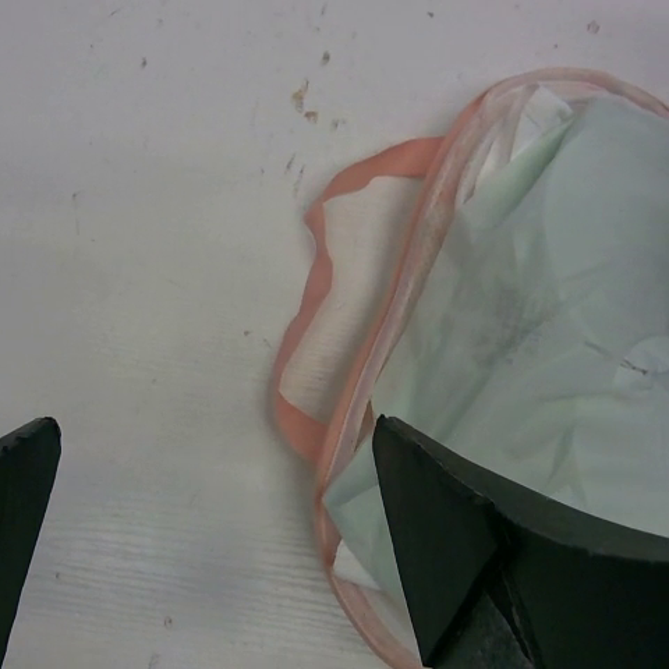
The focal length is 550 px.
1. If you stood opposite the camera facing the lens, which side is the laundry bag located at (501, 456) on, left or right?
left
2. Would the centre of the photo get closer to the laundry bag located at (501, 456) if the laundry bag located at (501, 456) were nudged slightly leftward?
yes
